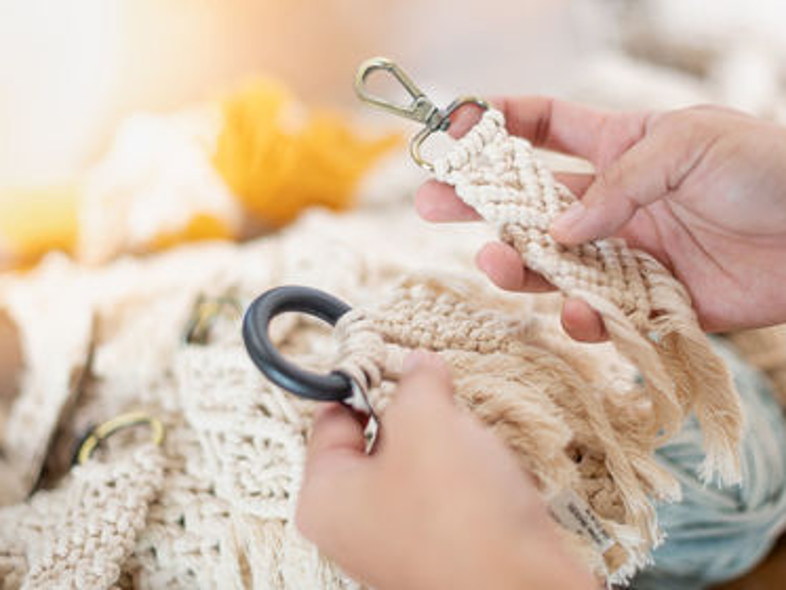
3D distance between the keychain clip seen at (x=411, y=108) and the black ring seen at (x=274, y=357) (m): 0.122
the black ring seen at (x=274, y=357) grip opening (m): 0.040
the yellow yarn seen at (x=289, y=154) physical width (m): 0.077
